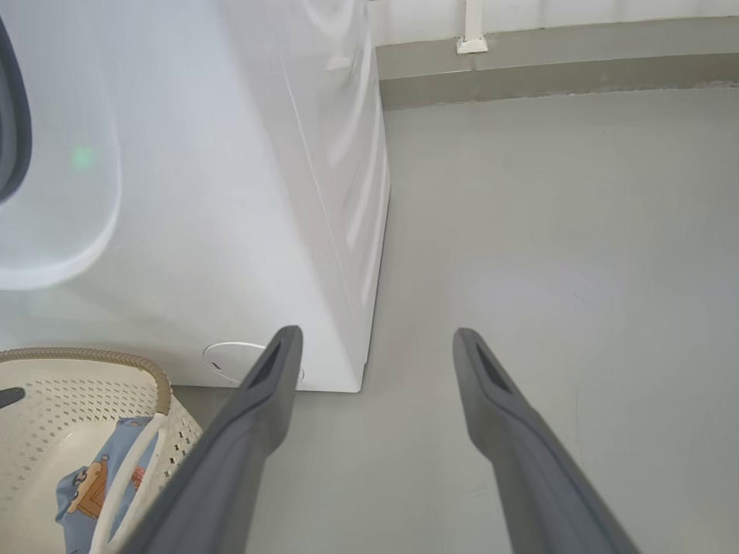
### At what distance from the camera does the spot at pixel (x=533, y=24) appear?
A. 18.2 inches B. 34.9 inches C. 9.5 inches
B

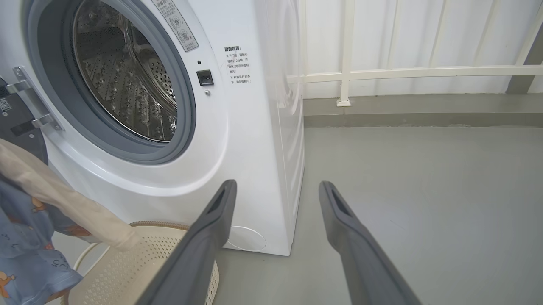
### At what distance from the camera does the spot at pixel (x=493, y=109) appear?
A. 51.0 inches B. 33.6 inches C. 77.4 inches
B

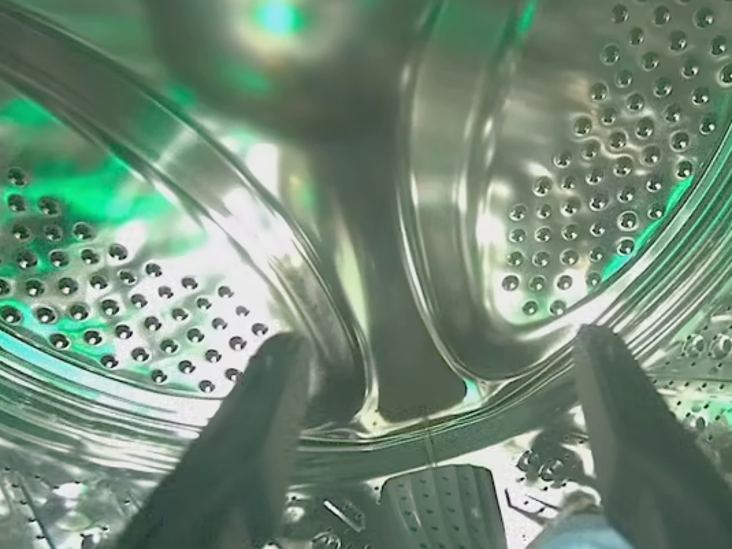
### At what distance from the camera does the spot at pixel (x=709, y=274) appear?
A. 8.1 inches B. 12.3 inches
B

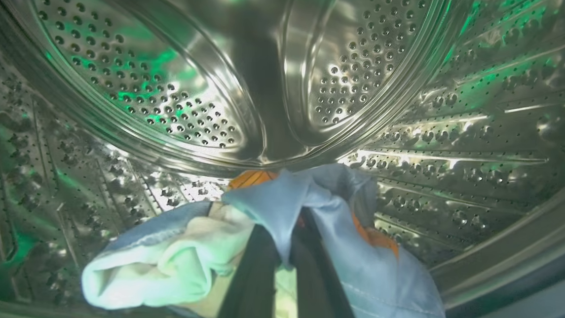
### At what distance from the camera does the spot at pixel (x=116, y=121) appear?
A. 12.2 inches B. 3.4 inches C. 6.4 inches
A

